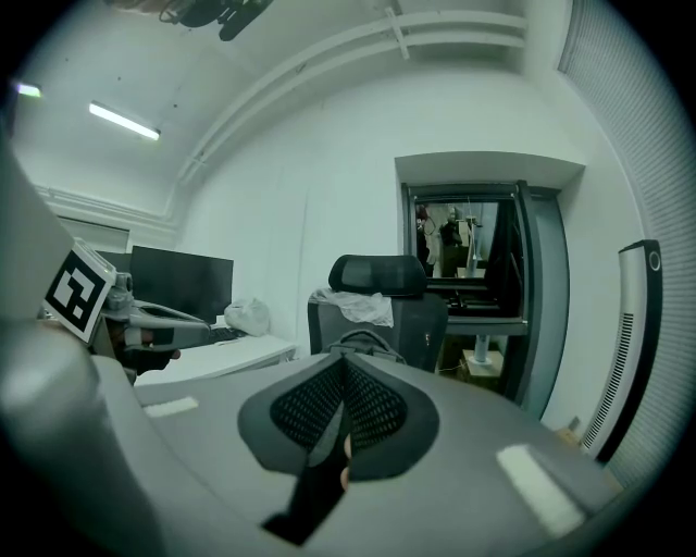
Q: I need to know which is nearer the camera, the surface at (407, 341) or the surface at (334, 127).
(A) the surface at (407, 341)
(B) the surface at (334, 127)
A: (A)
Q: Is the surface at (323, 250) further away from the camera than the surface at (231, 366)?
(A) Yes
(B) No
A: (A)
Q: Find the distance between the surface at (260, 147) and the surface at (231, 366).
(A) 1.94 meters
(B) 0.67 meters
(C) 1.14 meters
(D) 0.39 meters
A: (A)
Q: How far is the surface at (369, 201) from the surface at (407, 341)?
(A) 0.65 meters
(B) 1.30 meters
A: (A)
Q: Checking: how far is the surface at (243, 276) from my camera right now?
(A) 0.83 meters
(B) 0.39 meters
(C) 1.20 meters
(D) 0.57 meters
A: (C)
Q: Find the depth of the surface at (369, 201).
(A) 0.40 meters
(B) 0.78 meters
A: (B)
